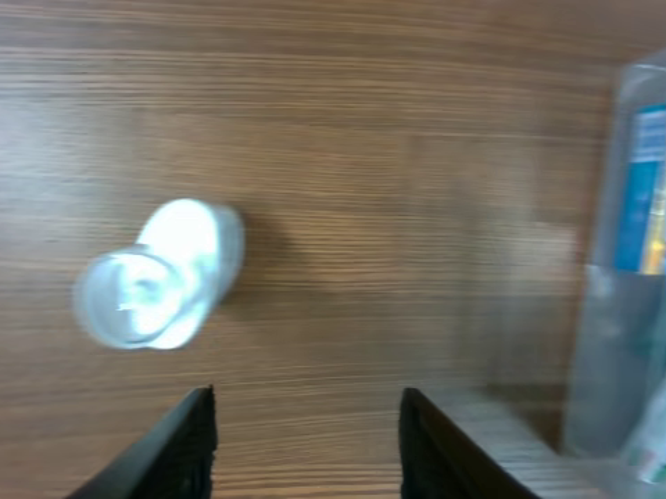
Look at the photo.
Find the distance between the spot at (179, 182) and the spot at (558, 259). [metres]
0.258
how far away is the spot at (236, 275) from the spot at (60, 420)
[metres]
0.135
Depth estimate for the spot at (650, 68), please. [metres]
0.291
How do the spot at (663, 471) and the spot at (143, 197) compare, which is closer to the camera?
spot at (143, 197)
